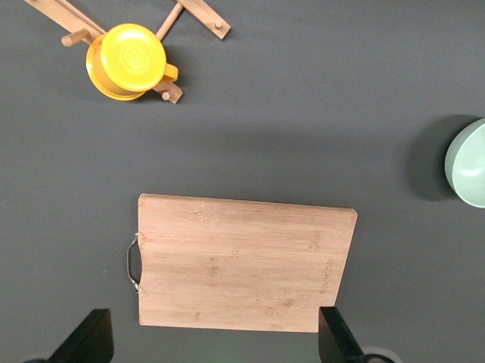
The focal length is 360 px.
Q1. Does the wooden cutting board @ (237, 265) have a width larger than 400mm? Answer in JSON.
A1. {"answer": false}

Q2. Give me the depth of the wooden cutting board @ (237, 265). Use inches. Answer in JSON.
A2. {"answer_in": 22.3}

